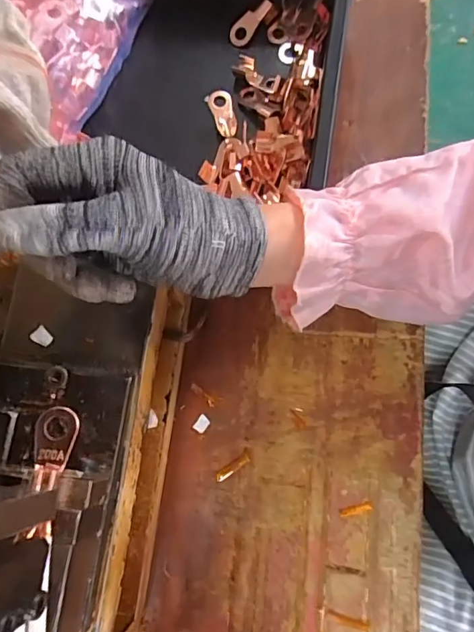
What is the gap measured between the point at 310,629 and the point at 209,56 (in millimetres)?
446

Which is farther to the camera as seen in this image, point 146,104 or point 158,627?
point 146,104

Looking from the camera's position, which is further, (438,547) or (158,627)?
(438,547)

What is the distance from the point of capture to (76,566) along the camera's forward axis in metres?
0.25

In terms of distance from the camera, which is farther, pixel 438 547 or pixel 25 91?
pixel 438 547

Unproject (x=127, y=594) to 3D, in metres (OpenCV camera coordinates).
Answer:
(-0.070, 0.186, 0.325)

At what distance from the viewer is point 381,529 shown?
325 mm

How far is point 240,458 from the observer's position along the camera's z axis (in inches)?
13.84

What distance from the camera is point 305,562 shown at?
330 millimetres

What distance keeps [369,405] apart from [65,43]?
34.9 centimetres

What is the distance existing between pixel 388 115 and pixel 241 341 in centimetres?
21.8

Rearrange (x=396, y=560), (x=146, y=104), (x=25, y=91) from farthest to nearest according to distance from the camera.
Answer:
(x=146, y=104)
(x=25, y=91)
(x=396, y=560)

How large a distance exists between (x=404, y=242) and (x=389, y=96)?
18.5 cm

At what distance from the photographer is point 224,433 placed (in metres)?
0.36

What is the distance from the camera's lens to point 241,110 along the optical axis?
0.41 meters

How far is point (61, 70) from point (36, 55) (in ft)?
0.07

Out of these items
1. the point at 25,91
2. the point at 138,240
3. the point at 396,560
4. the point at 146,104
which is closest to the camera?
the point at 138,240

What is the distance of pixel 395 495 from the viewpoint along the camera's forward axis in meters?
0.33

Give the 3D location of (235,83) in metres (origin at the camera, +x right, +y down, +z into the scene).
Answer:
(0.002, -0.189, 0.417)

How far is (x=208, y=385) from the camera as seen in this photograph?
36.7 cm

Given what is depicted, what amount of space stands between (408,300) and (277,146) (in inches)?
6.14

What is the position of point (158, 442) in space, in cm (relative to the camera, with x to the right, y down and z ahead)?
(-5.3, 9.1, 34.7)

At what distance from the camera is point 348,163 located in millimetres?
394
